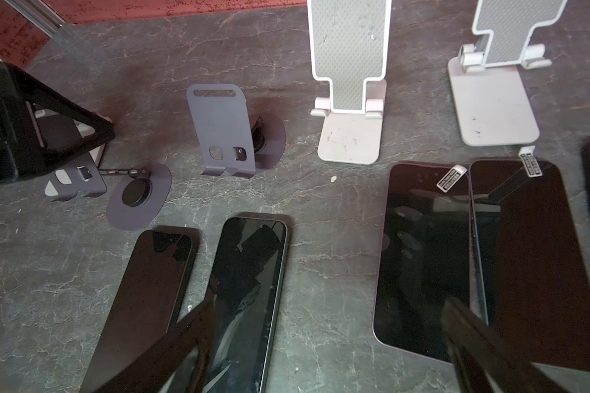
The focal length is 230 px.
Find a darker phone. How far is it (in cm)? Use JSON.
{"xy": [424, 256], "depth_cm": 19.4}
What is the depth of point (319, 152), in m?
0.254
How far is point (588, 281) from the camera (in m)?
0.168
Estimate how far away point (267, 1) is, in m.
0.411
